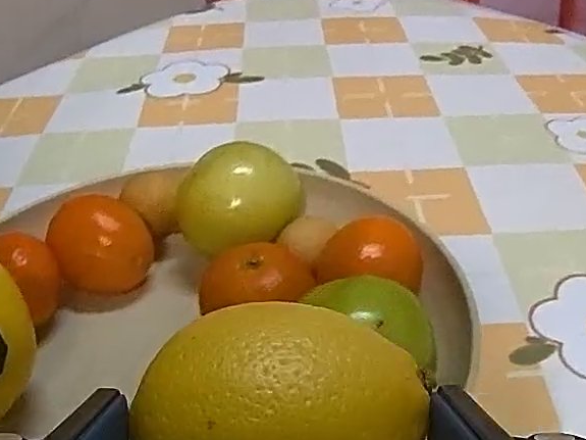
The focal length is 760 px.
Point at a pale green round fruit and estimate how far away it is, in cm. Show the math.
Location: (237, 195)
Edges: (177, 211), (300, 179)
Span in pixels = √((300 − 177)² + (211 − 179)²) = 127 px
Physical span ≈ 4.6 cm
Depth = focal length × physical span / span in pixels = 760 × 4.6 / 127 = 27.5 cm
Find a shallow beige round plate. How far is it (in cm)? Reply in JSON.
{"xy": [101, 342], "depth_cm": 26.5}
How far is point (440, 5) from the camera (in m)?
0.558
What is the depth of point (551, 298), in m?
0.273
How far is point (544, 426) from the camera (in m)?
0.223
